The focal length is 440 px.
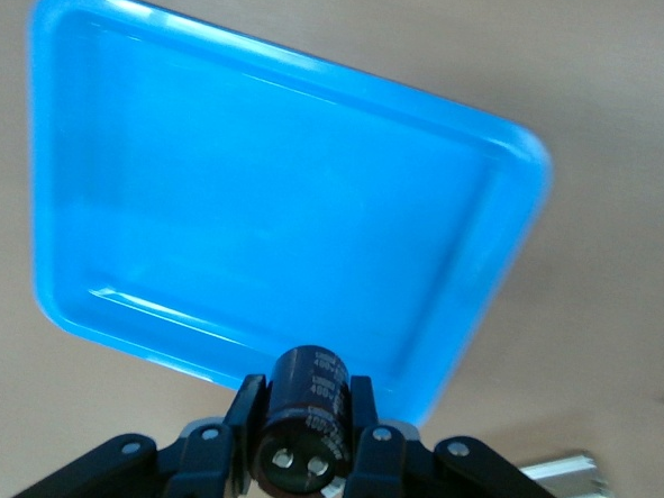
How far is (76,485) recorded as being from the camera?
0.095m

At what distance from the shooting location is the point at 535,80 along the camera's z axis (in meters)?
0.268

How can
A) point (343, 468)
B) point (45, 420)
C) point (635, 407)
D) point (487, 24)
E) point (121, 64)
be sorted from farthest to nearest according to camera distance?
point (45, 420) → point (635, 407) → point (121, 64) → point (487, 24) → point (343, 468)

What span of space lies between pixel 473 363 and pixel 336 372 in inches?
9.46

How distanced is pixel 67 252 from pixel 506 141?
0.335 meters

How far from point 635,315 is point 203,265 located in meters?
0.335

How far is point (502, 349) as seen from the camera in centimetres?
35.0

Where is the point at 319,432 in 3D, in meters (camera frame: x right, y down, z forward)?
(-0.004, 0.053, 0.125)

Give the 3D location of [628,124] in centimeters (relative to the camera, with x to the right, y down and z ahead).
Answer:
(18.7, -7.8, 27.1)

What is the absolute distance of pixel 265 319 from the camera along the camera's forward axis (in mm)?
367

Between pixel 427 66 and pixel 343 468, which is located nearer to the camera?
pixel 343 468

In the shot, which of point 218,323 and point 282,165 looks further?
point 218,323

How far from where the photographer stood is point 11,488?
51.4 centimetres

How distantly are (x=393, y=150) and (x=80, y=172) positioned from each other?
0.771ft

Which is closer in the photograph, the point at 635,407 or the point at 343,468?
the point at 343,468

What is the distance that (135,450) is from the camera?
108 millimetres

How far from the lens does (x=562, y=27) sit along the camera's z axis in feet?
0.836

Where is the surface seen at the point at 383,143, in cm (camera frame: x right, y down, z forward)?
(3.5, -7.1, 29.5)

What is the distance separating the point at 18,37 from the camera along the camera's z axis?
0.299m

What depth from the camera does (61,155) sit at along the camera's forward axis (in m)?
0.310

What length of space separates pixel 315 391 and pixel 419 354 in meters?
0.226

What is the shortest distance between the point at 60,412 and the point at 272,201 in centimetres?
33.8

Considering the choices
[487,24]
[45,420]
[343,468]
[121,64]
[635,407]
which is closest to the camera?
[343,468]
